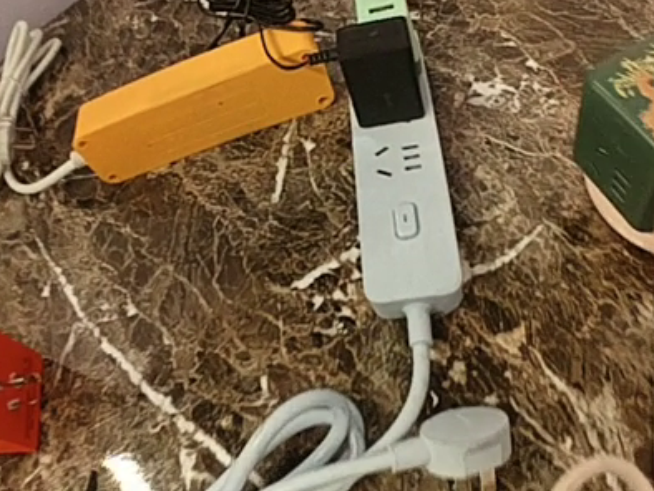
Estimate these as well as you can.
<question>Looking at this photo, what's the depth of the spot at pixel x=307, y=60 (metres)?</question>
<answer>Roughly 0.302 m.</answer>
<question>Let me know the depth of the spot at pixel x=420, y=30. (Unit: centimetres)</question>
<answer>Roughly 35.5 cm.</answer>
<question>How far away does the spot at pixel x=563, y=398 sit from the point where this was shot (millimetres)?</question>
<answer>Roughly 229 mm.</answer>
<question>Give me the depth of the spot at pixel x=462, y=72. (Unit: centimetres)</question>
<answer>Roughly 32.9 cm.</answer>
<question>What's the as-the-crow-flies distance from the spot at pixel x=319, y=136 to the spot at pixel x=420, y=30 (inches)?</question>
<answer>Roughly 4.1 in.</answer>
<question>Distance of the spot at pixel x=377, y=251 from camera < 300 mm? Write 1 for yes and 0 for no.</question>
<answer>1</answer>
